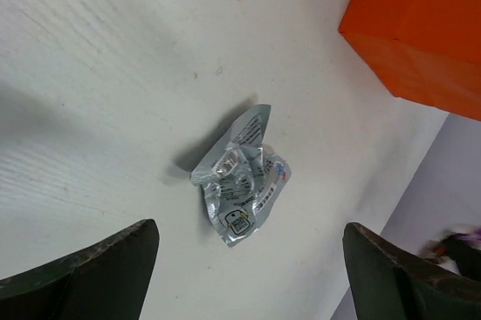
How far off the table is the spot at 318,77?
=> about 0.0cm
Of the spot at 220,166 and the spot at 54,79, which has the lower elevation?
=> the spot at 54,79
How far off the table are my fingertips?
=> about 9.3cm
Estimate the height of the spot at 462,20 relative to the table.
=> about 9.2cm
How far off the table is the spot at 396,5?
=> about 3.9cm
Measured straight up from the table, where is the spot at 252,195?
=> about 2.5cm
